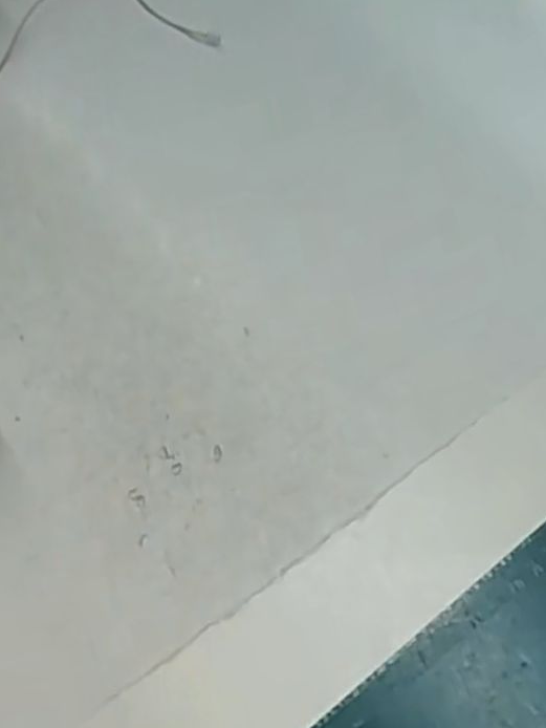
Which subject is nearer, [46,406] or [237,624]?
[237,624]

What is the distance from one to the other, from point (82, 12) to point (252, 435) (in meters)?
0.205

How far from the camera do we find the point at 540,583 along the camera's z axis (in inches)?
9.23

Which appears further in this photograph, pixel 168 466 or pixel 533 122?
pixel 533 122

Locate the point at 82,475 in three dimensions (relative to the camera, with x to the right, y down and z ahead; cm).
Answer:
(-6.0, 3.5, 24.9)

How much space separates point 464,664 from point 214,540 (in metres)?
0.078

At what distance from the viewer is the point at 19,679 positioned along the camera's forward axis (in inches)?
9.06

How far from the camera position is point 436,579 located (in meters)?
0.235

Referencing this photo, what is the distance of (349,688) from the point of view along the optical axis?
226 mm

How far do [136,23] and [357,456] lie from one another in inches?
8.20

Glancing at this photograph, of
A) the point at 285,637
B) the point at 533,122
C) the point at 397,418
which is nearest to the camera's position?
the point at 285,637

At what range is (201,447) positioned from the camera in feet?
0.829

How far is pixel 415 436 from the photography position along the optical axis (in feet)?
0.826

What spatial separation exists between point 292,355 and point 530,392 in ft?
0.255

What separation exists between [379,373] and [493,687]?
0.097 meters

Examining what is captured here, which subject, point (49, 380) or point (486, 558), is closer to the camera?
point (486, 558)

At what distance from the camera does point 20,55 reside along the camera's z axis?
322 mm

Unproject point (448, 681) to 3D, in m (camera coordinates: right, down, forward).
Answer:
(0.048, 0.087, 0.225)

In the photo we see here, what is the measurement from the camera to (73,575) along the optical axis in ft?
0.783

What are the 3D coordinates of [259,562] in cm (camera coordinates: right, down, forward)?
(-0.4, 5.8, 23.8)

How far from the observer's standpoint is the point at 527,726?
0.725ft

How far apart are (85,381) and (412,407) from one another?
0.108 meters

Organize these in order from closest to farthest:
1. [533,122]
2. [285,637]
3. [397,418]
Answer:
[285,637] → [397,418] → [533,122]
